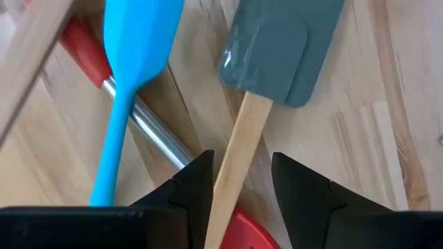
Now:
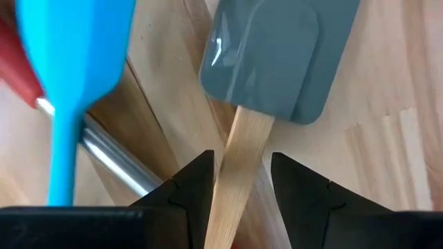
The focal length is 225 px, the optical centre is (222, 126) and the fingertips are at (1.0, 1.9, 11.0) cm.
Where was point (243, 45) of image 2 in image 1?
[250, 49]
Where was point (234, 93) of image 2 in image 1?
[243, 81]
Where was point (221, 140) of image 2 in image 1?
[232, 119]
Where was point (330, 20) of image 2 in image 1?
[316, 31]
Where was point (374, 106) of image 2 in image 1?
[352, 98]
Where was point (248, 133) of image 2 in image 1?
[252, 113]
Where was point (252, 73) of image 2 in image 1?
[256, 68]
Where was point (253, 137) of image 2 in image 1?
[256, 117]
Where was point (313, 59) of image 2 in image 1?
[303, 58]
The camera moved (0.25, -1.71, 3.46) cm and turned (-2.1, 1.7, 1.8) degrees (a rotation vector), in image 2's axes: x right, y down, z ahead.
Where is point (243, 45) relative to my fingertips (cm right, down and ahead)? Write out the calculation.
In image 1: (250, 49)
Lens distortion: small
With the camera's turn undone = (250, 49) rotated by (2.1, -1.7, -1.8) degrees = (241, 39)
Shift in y = 39 - 45 = -6 px, too small to triangulate
Depth by eye ≈ 9.3 cm
Right of the camera = (x - centre x) × depth / focal length = (243 - 222) × 9.3 / 225 = 0.9 cm
Down from the camera = (y - centre y) × depth / focal length = (45 - 126) × 9.3 / 225 = -3.3 cm
From the fingertips = (right, down, depth) - fingertips = (0.9, -3.3, 9.3) - (1.0, 1.9, 11.0) = (-0.1, -5.2, -1.7) cm
Between the fingers? no
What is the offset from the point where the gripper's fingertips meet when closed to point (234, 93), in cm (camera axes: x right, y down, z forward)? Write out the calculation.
In image 1: (243, 81)
Lens distortion: small
With the camera's turn undone = (243, 81) rotated by (2.1, -1.7, -1.8) degrees = (235, 72)
Shift in y = 72 - 93 = -21 px
Pixels from centre = 72 - 126 = -54 px
Depth = (focal length × move down - pixels from centre × move ahead) / shift = (225 × (-1.71) - (-54) × 3.46) / (-21) = (-384.75 - (-186.84)) / (-21) = -197.91 / (-21) = 9.4 cm
Right of the camera = (x - centre x) × depth / focal length = (234 - 222) × 9.4 / 225 = 0.5 cm
Down from the camera = (y - centre y) × depth / focal length = (93 - 126) × 9.4 / 225 = -1.4 cm
From the fingertips = (right, down, depth) - fingertips = (0.5, -1.4, 9.4) - (1.0, 1.9, 11.0) = (-0.5, -3.3, -1.6) cm
Between the fingers? no
